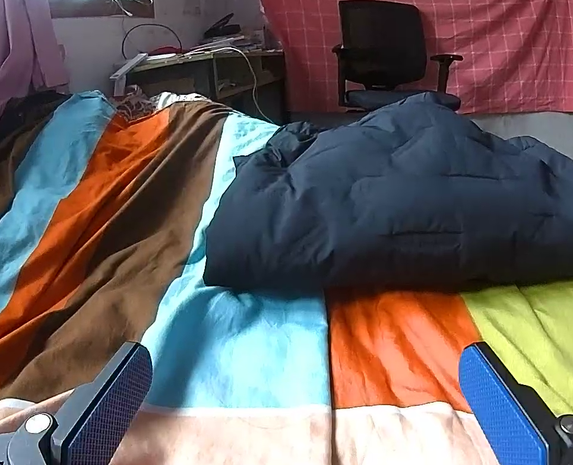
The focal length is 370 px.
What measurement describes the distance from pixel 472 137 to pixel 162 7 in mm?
1437

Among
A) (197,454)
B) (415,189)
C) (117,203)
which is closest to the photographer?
(197,454)

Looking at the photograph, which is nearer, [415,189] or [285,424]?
[285,424]

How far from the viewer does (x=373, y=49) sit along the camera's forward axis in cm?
159.3

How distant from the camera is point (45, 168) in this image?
0.558m

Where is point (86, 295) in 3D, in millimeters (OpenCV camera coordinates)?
(-235, 72, 376)

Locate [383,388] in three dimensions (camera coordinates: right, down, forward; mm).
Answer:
(79, 129, 273)

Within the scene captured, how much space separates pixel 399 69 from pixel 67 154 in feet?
5.216

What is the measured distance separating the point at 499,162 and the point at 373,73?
152.9 centimetres

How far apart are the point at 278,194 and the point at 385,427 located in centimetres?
24.8

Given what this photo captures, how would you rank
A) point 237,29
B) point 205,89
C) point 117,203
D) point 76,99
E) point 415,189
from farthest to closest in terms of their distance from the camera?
point 237,29
point 205,89
point 76,99
point 117,203
point 415,189

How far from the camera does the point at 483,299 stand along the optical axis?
1.073 ft

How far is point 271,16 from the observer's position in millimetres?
1724

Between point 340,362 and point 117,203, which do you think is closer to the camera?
point 340,362

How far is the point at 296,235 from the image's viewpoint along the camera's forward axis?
13.58 inches

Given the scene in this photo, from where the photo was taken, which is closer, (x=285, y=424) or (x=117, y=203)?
(x=285, y=424)

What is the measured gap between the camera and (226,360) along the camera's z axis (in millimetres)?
306

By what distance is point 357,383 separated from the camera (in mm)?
281

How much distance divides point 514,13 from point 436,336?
2.062 meters

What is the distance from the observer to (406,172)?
1.132 ft

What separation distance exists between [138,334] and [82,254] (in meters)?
0.201

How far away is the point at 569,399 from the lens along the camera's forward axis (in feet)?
0.697

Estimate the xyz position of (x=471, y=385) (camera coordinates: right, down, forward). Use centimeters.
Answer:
(5.8, 4.8, 9.6)
